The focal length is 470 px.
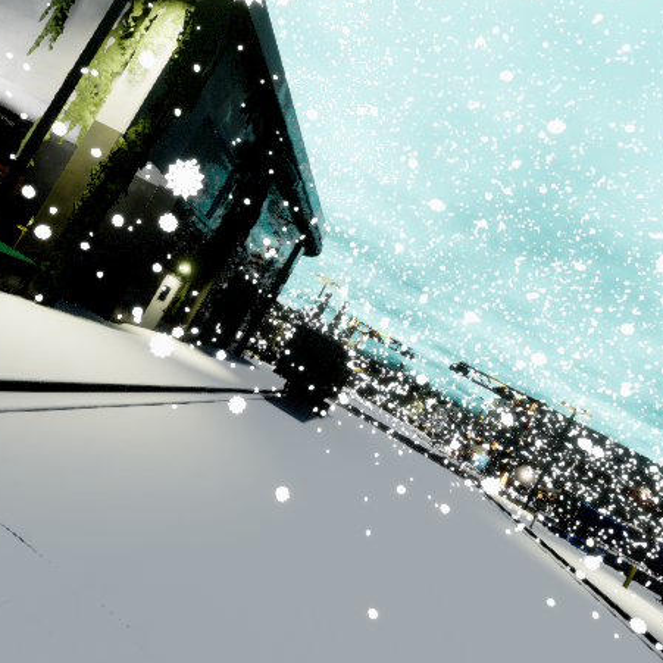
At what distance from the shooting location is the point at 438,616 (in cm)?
776

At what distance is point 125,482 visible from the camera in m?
5.78

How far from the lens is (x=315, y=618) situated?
5.45 metres

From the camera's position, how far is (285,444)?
13.8 m

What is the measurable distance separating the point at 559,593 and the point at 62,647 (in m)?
16.7

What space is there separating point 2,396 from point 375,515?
8795mm

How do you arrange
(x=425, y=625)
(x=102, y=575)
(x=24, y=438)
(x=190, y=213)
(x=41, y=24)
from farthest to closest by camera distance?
(x=190, y=213) → (x=41, y=24) → (x=425, y=625) → (x=24, y=438) → (x=102, y=575)

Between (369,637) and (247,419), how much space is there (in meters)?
8.88

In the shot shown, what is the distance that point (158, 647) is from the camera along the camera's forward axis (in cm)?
360

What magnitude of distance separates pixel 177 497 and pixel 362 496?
767 centimetres

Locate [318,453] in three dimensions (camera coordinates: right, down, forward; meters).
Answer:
(-0.50, 3.91, 15.35)

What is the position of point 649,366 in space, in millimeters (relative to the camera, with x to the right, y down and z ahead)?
(11390, 1234, 18465)

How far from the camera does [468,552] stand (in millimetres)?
13918

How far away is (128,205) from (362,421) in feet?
101

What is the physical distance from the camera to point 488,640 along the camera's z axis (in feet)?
26.5

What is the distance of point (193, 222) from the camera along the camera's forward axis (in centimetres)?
1786

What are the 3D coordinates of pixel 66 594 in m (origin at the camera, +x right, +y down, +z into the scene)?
(-2.06, 2.03, 3.53)

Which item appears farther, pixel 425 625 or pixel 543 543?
pixel 543 543

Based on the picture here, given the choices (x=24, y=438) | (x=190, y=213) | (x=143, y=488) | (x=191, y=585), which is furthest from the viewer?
(x=190, y=213)

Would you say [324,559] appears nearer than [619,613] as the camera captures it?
Yes

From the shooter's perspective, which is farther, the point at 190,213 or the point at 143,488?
the point at 190,213

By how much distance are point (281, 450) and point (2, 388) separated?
7.82 meters

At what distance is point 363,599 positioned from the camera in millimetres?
6730
